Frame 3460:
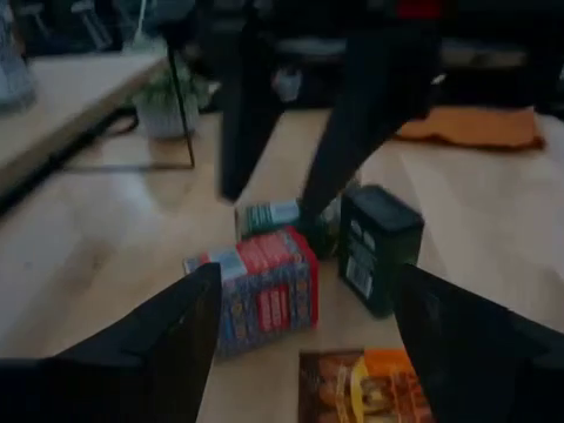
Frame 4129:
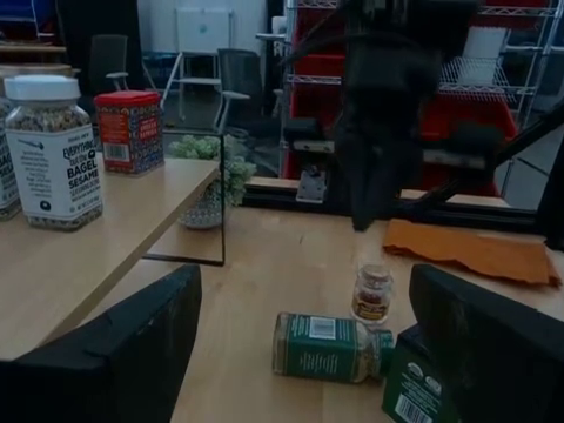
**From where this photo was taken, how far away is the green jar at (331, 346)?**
about 333mm

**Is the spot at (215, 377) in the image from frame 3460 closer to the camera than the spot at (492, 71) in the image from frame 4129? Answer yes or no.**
yes

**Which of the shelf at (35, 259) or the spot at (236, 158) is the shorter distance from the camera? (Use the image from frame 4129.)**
the shelf at (35, 259)

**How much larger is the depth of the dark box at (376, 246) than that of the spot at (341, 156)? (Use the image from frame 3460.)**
about 99mm

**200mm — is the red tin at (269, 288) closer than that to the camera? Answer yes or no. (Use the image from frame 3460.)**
no

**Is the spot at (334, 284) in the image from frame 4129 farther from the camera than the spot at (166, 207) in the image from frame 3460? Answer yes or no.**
yes

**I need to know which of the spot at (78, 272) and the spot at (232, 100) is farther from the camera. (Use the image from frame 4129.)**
the spot at (232, 100)

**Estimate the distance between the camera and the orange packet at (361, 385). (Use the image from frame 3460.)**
about 231mm

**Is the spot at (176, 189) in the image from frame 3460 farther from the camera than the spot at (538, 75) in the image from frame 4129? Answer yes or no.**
no

